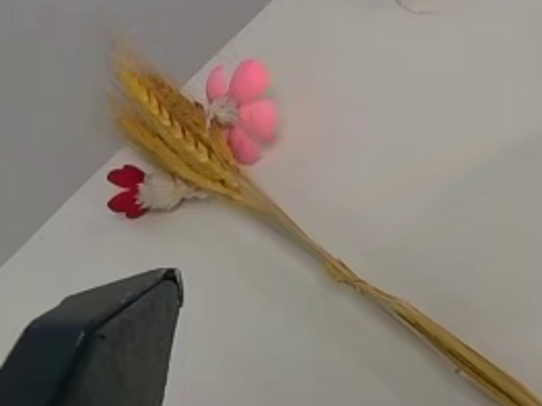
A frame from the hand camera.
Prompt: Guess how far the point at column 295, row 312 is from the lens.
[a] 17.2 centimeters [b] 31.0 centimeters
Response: [b]

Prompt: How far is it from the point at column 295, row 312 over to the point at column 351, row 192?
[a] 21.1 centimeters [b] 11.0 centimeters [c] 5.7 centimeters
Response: [c]

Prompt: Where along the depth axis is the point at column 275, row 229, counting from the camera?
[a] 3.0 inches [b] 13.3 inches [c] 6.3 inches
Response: [b]

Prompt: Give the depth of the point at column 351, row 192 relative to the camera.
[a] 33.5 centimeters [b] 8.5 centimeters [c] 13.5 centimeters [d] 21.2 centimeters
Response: [a]

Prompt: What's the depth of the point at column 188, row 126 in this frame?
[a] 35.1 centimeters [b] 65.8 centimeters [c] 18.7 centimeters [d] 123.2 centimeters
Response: [a]

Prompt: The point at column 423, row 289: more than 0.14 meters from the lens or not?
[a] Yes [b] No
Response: [a]

